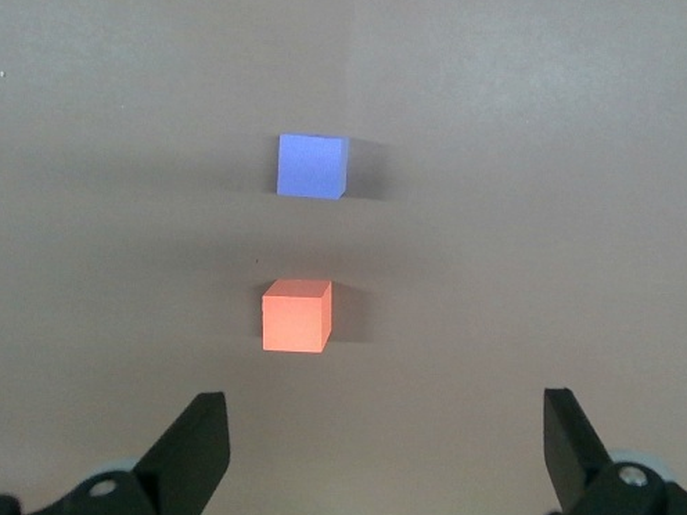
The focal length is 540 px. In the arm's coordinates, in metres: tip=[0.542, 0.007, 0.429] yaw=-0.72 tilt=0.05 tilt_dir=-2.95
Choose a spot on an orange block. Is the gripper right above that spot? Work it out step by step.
Orange block: at (297, 306)
Spot straight below the gripper: (420, 197)
Gap right in the picture ~ -0.128 m
Gap up in the picture ~ -0.106 m
Picture right, in the arm's axes = (cos(yaw), sin(yaw)) = (cos(-0.72), sin(-0.72)) = (0.752, -0.659)
Picture up, in the arm's axes = (-sin(yaw), cos(yaw)) = (0.659, 0.752)
Move = gap right * picture right + gap up * picture up = -0.128 * (0.752, -0.659) + (-0.106) * (0.659, 0.752) = (-0.166, 0.005) m
New position = tip + move = (0.542, 0.007) + (-0.166, 0.005) = (0.376, 0.012) m
Distance to move = sqrt((-0.166)**2 + 0.005**2) = 0.166 m
Lined up (within 0.02 m)? 0.166 >= 0.02, so no
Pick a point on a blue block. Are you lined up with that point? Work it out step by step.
Blue block: at (312, 170)
Spot straight below the gripper: (420, 197)
Gap right in the picture ~ -0.105 m
Gap up in the picture ~ 0.036 m
Picture right, in the arm's axes = (cos(yaw), sin(yaw)) = (cos(-0.72), sin(-0.72)) = (0.752, -0.659)
Picture up, in the arm's axes = (-sin(yaw), cos(yaw)) = (0.659, 0.752)
Move = gap right * picture right + gap up * picture up = -0.105 * (0.752, -0.659) + 0.036 * (0.659, 0.752) = (-0.055, 0.096) m
New position = tip + move = (0.542, 0.007) + (-0.055, 0.096) = (0.487, 0.103) m
Distance to move = sqrt((-0.055)**2 + 0.096**2) = 0.111 m
Lined up (within 0.02 m)? 0.111 >= 0.02, so no
